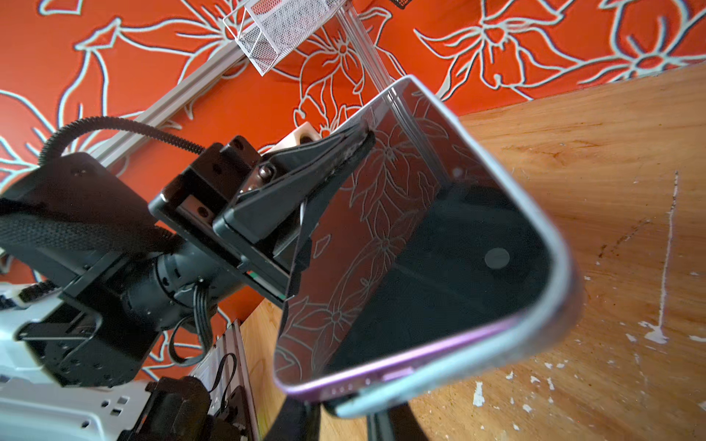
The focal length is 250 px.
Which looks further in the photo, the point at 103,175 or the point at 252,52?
the point at 252,52

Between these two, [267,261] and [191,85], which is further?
[191,85]

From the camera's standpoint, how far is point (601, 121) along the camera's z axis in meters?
0.351

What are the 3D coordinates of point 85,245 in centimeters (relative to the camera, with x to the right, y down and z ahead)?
(-15.3, 1.8, 14.6)

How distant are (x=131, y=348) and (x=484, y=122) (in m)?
0.637

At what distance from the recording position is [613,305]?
21.6 centimetres

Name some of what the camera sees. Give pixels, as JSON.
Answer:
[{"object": "phone", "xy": [420, 248]}]

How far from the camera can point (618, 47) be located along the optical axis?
1.251 feet

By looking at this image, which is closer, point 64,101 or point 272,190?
point 272,190

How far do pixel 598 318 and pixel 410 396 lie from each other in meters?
0.275

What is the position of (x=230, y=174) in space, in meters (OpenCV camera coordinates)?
(-0.068, -0.022, 0.147)

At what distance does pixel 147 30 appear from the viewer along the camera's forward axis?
0.483 m

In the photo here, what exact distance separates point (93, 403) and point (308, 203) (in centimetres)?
33.3

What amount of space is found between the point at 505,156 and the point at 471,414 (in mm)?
367

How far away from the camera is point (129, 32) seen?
47.2 cm

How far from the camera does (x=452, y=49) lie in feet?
1.824

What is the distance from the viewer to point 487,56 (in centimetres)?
51.7

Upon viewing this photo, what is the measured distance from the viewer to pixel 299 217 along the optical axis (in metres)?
0.132
